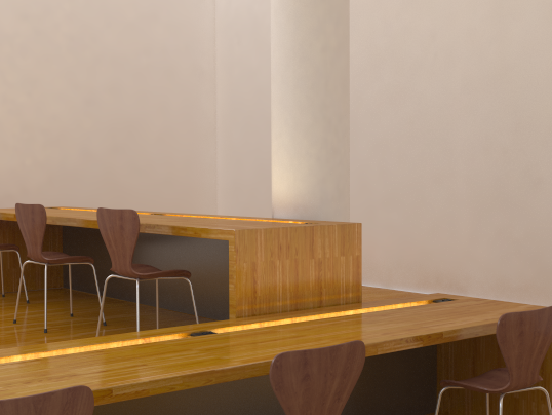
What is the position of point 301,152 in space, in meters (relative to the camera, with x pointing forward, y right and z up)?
(4.80, 0.13, 0.29)

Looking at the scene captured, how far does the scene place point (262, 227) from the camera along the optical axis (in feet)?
13.3

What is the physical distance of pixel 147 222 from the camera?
178 inches

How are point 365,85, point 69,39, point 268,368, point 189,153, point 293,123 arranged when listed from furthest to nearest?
point 189,153 > point 69,39 > point 365,85 > point 293,123 > point 268,368

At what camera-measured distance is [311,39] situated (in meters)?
4.77

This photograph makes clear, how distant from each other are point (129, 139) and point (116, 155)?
191 millimetres

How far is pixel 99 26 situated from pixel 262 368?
203 inches

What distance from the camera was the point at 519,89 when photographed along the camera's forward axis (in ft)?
18.9

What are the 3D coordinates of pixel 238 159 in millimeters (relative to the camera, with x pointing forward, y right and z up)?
(8052, -333, 422)

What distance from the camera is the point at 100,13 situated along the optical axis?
7.51 m

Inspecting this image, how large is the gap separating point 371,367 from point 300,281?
0.60m

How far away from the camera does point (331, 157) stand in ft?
15.8

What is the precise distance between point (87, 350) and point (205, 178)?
5.02 metres

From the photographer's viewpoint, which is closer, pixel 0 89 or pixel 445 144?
pixel 445 144

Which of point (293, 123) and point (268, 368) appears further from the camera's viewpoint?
point (293, 123)

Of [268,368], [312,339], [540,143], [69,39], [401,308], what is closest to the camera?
[268,368]

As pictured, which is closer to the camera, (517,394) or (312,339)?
(312,339)

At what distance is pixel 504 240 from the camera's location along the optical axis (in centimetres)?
589

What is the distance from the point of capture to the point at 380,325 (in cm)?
371

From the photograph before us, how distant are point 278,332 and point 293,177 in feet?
4.68

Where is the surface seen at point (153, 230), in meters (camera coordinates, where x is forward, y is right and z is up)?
(4.40, -0.60, -0.11)

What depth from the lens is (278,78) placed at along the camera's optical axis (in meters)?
4.86

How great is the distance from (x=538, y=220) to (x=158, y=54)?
371 centimetres
